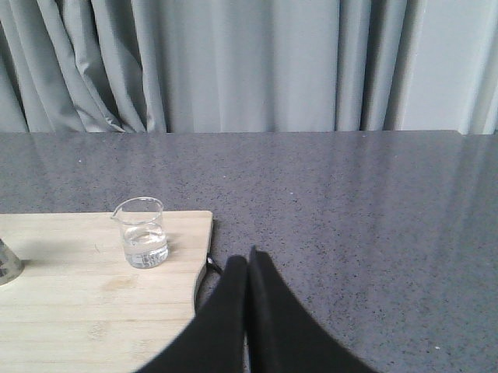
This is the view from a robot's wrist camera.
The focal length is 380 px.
What would the cup at x=137, y=217 measure tip to tip? I need it in inches. Answer in JSON.
=> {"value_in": 2.9}
